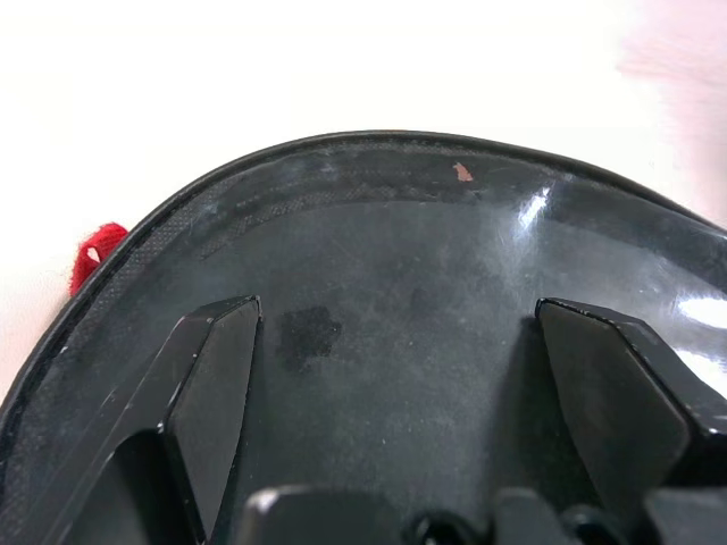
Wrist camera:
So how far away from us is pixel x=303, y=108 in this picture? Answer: about 0.164m
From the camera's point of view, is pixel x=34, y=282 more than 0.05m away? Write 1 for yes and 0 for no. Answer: 1
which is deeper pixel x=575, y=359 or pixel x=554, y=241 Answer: pixel x=554, y=241
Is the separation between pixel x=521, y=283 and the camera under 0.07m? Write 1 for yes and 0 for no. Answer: 0
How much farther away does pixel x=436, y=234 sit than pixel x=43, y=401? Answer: about 0.035m
